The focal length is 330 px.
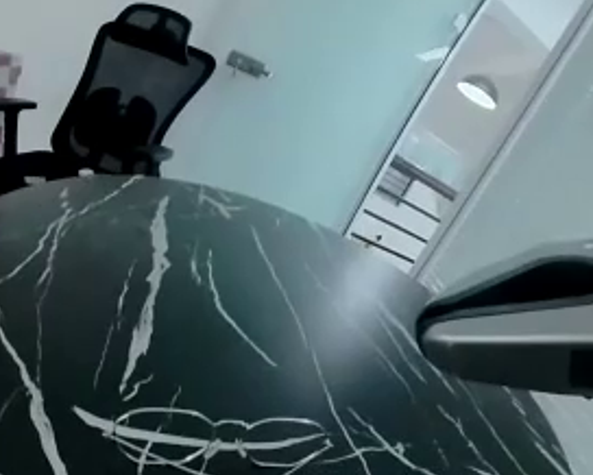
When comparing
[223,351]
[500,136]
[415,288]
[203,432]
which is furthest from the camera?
[500,136]

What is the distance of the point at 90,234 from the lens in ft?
1.212

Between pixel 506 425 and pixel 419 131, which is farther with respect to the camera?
pixel 419 131

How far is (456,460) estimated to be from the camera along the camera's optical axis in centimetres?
23.5

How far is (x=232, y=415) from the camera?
221mm

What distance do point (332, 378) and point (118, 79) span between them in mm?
1502

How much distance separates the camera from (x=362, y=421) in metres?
0.253

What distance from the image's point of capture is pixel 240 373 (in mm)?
263

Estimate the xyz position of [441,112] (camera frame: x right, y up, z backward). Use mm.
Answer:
(861, 829, -1967)

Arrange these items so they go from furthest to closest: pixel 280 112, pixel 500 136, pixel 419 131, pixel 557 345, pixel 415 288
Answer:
pixel 419 131
pixel 280 112
pixel 500 136
pixel 415 288
pixel 557 345

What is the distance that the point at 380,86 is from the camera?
1672 millimetres

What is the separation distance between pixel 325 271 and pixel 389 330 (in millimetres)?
150

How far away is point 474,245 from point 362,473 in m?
0.780

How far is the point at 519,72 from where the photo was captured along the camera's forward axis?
5.877ft

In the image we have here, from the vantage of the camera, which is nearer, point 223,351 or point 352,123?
point 223,351

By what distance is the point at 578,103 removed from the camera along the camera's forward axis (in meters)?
0.645

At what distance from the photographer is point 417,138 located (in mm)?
2025

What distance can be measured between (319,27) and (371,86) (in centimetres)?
38.3

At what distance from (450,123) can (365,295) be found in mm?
1905

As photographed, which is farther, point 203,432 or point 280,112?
point 280,112

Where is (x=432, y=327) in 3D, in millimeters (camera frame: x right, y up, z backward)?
(57, -37, -129)

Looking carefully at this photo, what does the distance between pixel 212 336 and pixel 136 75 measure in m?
1.404

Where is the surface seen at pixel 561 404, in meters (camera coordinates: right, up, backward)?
(0.463, -0.282, -0.410)
